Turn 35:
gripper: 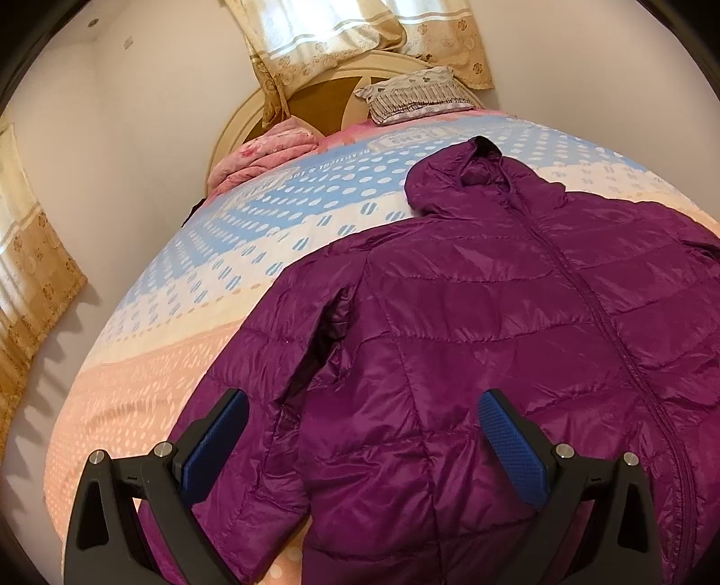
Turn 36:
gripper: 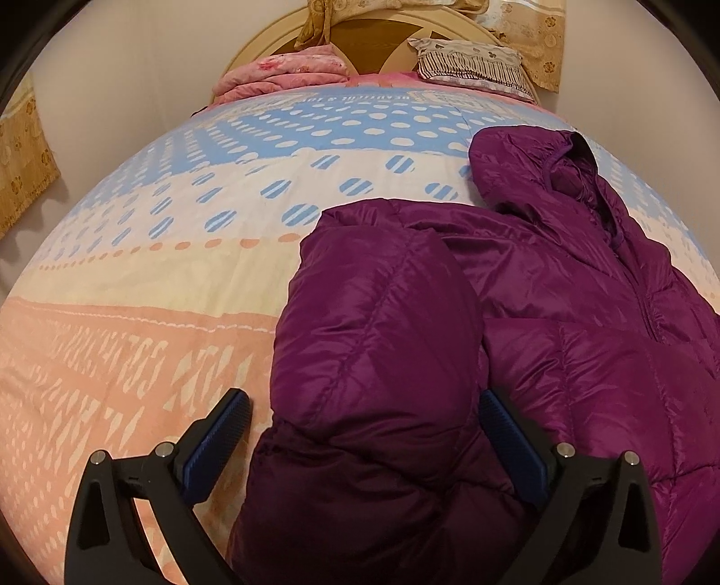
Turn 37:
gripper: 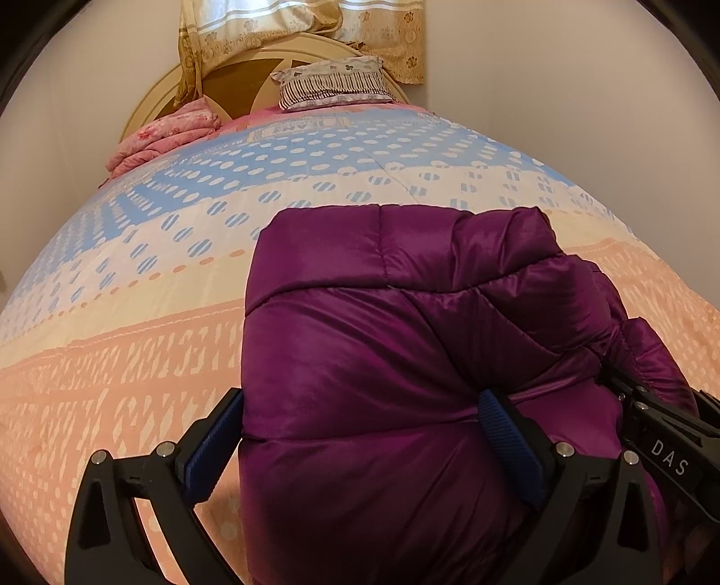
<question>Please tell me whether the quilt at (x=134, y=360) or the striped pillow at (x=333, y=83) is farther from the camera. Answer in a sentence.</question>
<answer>Between the quilt at (x=134, y=360) and the striped pillow at (x=333, y=83), the more distant from the lens is the striped pillow.</answer>
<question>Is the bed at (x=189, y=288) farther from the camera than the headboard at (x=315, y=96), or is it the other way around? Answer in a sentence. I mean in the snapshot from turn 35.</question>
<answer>Comparing how far the bed at (x=189, y=288) and the headboard at (x=315, y=96) are from the camera, the farther is the headboard.</answer>
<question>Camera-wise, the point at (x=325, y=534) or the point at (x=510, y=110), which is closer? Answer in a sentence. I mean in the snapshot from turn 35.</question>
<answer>Of the two, the point at (x=325, y=534) and the point at (x=510, y=110), the one nearest the camera is the point at (x=325, y=534).</answer>
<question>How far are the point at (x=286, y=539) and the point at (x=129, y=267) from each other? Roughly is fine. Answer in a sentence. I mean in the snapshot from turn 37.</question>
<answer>The real-world distance between the point at (x=286, y=539) and the point at (x=129, y=267) is approximately 33 centimeters.</answer>
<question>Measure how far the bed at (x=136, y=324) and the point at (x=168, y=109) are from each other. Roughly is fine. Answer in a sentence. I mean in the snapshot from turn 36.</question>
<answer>The distance separating the bed at (x=136, y=324) and the point at (x=168, y=109) is roughly 208 centimeters.</answer>
